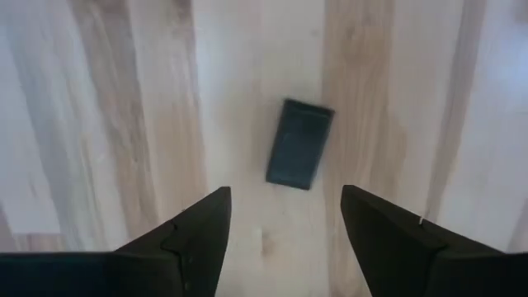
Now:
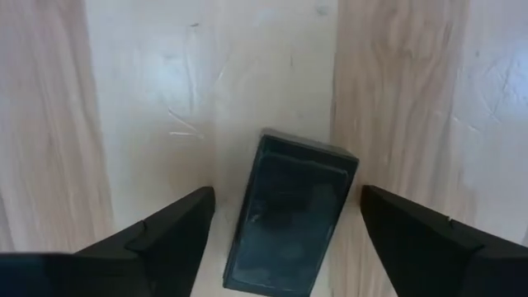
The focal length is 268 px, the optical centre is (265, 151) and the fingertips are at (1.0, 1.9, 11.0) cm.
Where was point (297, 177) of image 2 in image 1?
[303, 119]
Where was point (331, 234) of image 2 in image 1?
[321, 151]
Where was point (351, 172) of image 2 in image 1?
[330, 116]
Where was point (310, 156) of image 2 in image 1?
[309, 109]
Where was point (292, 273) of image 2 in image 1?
[301, 172]
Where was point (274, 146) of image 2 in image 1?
[291, 104]
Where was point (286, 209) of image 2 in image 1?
[298, 137]
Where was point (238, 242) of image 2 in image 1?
[274, 155]
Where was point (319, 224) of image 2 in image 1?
[315, 144]
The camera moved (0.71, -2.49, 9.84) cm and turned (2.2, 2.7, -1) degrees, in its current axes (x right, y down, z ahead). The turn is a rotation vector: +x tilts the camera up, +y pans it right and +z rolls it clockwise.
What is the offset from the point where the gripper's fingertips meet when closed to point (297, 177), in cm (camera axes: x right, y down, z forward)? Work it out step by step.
Match in image 1: (303, 119)
Lens distortion: small
Corrected for the turn = (303, 119) rotated by (-2.2, -2.7, 1) degrees = (291, 130)
Shift in y = 130 - 177 = -47 px
Pixels from centre = 130 - 151 = -21 px
Depth = (focal length * move down - pixels from centre * move ahead) / shift = (268 * (-2.49) - (-21) * 9.84) / (-47) = (-667.32 - (-206.64)) / (-47) = -460.68 / (-47) = 9.8 cm
Right of the camera = (x - centre x) * depth / focal length = (297 - 265) * 9.8 / 268 = 1.2 cm
Down from the camera = (y - centre y) * depth / focal length = (177 - 151) * 9.8 / 268 = 1.0 cm
From the fingertips = (right, down, depth) - fingertips = (1.2, 1.0, 9.8) - (1.0, 1.9, 11.0) = (0.2, -0.9, -1.2) cm
Between the fingers? maybe
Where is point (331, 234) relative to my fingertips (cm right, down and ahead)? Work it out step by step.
Match in image 1: (321, 151)
Lens distortion: small
Corrected for the turn = (321, 151) rotated by (-2.2, -2.7, 1) degrees = (308, 162)
Shift in y = 162 - 234 = -72 px
Pixels from centre = 162 - 151 = 11 px
Depth = (focal length * move down - pixels from centre * move ahead) / shift = (268 * (-2.49) - 11 * 9.84) / (-72) = (-667.32 - 108.24) / (-72) = -775.56 / (-72) = 10.8 cm
Right of the camera = (x - centre x) * depth / focal length = (331 - 265) * 10.8 / 268 = 2.7 cm
Down from the camera = (y - centre y) * depth / focal length = (234 - 151) * 10.8 / 268 = 3.3 cm
From the fingertips = (right, down, depth) - fingertips = (2.7, 3.3, 10.8) - (1.0, 1.9, 11.0) = (1.7, 1.4, -0.2) cm
Between the fingers? maybe
